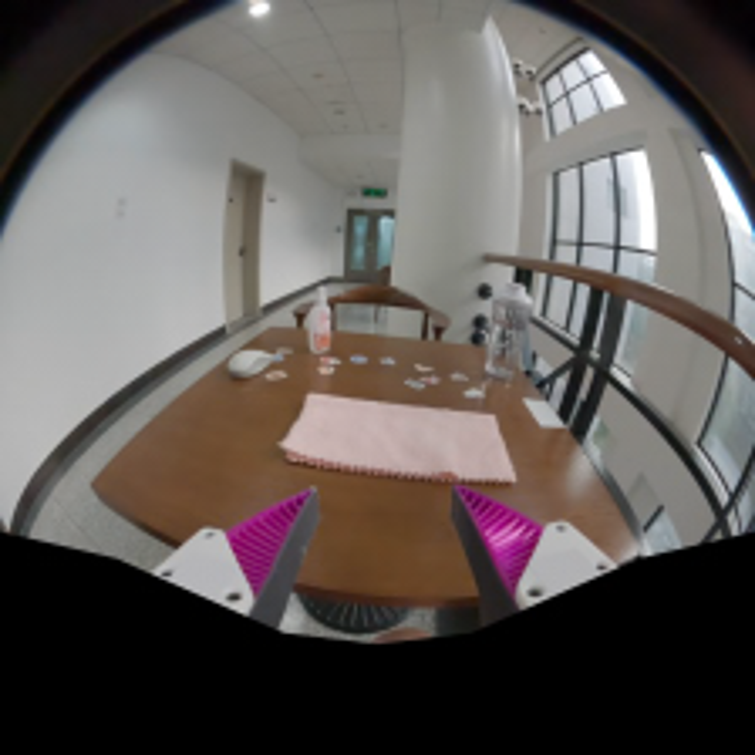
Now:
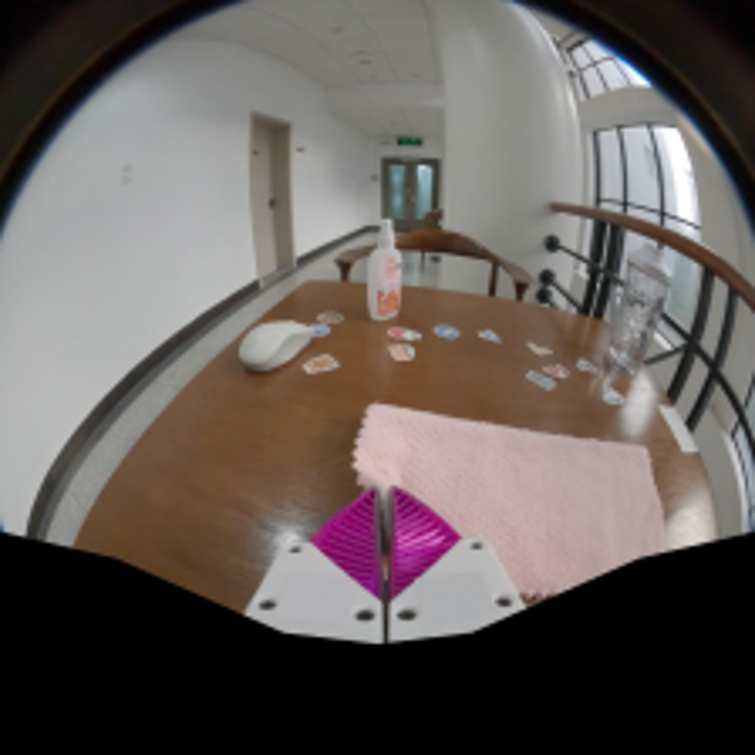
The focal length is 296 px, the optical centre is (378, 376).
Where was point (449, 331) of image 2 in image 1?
[361, 359]
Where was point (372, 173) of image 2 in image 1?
[337, 224]
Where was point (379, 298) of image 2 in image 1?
[315, 338]
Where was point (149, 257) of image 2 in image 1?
[133, 293]
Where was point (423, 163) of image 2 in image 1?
[385, 215]
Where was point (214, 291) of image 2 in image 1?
[186, 332]
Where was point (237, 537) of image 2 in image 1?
[227, 445]
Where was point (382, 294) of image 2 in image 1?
[317, 336]
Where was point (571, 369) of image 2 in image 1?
[444, 378]
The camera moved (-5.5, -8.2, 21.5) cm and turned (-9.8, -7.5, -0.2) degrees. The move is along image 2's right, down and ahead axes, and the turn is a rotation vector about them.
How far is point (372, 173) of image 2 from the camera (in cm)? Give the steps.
In image 1: (337, 224)
Lens distortion: too large to triangulate
Depth by eye ≈ 572.1 cm
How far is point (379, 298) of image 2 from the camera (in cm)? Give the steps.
In image 1: (315, 338)
Lens distortion: small
Without the rotation = (315, 338) rotated by (9.8, 7.5, 0.2) degrees = (353, 286)
Disparity in x = 353 - 379 = -26 px
Pixels from centre = 353 - 378 = -25 px
Depth = (focal length × move right - pixels from centre × move ahead) / disparity = (296 × (-5.5) - (-25) × 21.5) / (-26) = (-1628 - (-537.5)) / (-26) = -1090.5 / (-26) = 41.9 cm
